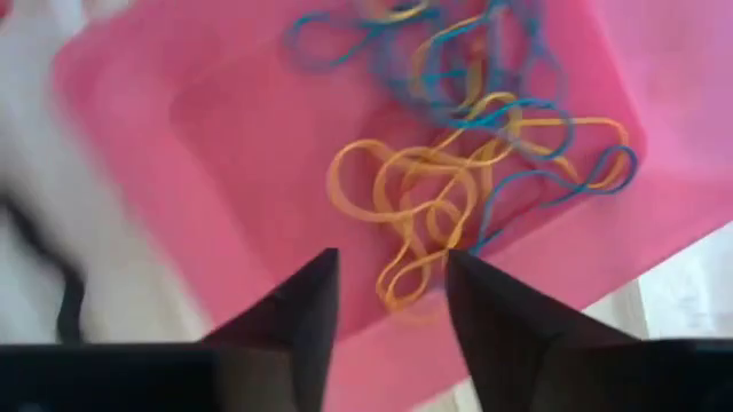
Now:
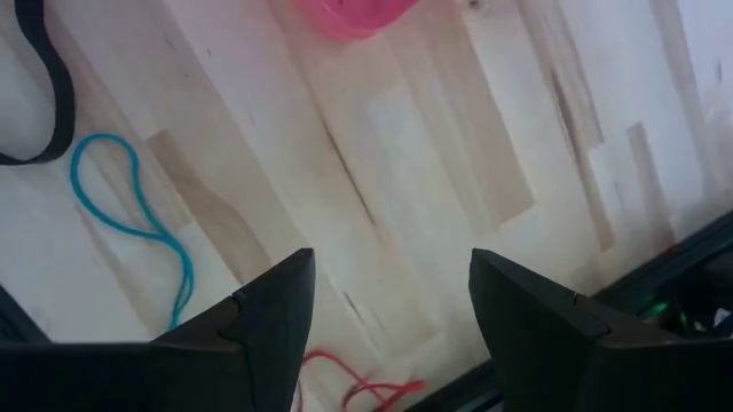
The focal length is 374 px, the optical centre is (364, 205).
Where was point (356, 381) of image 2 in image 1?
out of view
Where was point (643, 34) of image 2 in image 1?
hidden
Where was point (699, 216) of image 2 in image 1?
out of view
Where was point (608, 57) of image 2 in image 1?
hidden
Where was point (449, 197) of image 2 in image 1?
out of view
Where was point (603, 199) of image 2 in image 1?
out of view
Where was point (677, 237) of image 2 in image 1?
out of view
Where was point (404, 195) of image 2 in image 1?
out of view
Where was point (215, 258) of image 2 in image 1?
out of view
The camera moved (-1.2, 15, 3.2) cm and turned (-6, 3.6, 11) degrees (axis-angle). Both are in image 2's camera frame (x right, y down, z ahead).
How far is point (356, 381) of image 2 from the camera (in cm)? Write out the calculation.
Match in image 1: out of view, so can't triangulate
Depth ≈ 23.2 cm
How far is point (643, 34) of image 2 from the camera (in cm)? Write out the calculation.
Match in image 1: hidden, so can't triangulate
Depth ≈ 22.4 cm
